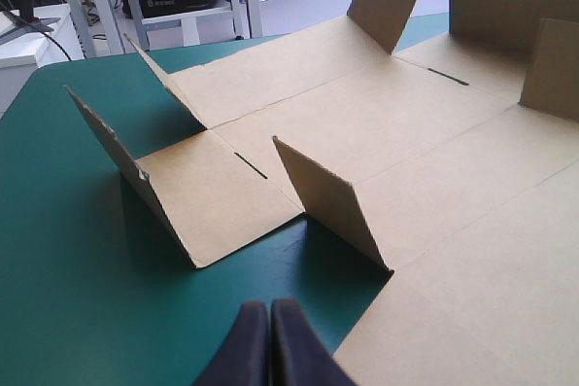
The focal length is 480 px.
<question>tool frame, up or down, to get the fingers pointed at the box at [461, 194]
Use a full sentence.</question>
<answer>In the gripper's frame, pointing straight at the box at [461, 194] requires the gripper to move down.</answer>
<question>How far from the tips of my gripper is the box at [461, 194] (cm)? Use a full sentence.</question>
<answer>The distance separating the box at [461, 194] from the fingertips is 33.3 centimetres.</answer>
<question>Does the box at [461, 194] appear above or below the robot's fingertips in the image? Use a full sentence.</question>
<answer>The box at [461, 194] appears above the robot's fingertips in the image.</answer>
